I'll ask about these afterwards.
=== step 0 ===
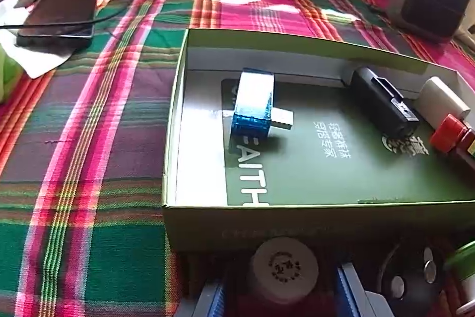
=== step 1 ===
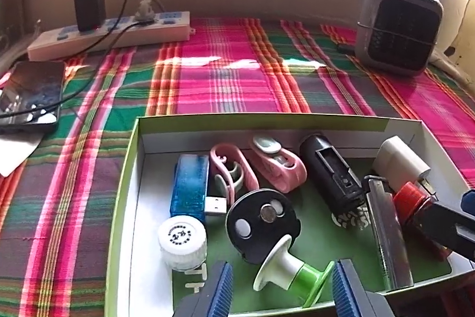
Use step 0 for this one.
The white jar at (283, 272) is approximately 2.7 cm in width.
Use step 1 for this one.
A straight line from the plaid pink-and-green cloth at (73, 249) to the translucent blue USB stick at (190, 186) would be 9.0 cm long.
